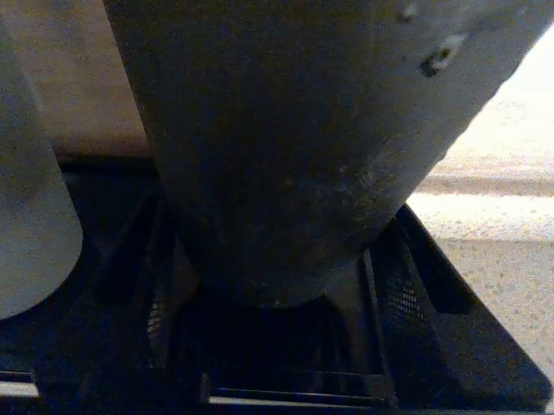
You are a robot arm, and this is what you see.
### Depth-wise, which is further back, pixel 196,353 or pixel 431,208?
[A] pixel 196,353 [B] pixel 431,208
[B]

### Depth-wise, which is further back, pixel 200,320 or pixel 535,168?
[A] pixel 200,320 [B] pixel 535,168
[B]

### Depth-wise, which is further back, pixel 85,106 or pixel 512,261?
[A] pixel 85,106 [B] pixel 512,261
[B]

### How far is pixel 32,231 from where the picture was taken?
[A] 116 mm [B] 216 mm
[A]

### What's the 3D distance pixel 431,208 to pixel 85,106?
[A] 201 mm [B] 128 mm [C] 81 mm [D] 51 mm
[A]

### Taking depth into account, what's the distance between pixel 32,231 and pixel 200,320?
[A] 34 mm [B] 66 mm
[B]

